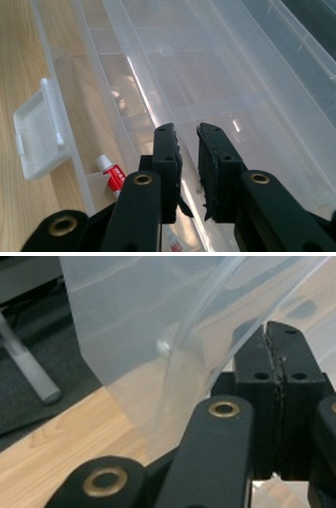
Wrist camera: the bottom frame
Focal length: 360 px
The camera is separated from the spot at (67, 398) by 4.8 ft.
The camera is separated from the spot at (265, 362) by 0.3 ft.
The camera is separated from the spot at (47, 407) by 4.7 ft.
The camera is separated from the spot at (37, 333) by 5.9 ft.
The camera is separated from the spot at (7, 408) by 4.8 ft.
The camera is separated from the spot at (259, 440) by 0.3 ft.
